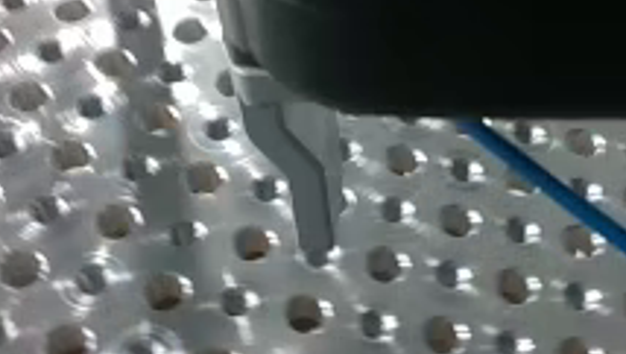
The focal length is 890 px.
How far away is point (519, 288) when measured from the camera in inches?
7.34

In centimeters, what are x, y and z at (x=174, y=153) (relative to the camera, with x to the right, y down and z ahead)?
(-3.0, -0.5, 20.3)

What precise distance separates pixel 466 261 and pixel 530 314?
0.018m

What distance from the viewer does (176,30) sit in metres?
0.225

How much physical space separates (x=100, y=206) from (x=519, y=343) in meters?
0.092

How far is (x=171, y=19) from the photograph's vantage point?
0.227 metres

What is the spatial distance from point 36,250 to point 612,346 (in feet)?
0.391

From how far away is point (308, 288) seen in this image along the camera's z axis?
0.606ft

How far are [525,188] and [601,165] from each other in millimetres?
21

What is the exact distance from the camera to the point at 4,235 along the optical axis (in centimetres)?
19.1

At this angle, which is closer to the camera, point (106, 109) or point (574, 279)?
point (574, 279)

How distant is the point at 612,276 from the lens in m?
0.187

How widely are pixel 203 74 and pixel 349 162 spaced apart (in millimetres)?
42

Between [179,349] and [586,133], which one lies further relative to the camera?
[586,133]

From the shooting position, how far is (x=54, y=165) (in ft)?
0.659

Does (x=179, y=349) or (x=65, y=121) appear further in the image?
(x=65, y=121)

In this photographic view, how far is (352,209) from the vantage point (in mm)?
196

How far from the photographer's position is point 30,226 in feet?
0.630

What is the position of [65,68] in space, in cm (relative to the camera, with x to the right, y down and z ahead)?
(-5.7, -2.5, 21.7)

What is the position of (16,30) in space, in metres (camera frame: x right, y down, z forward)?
(-0.070, -0.035, 0.223)

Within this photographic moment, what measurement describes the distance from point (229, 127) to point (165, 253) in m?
0.035
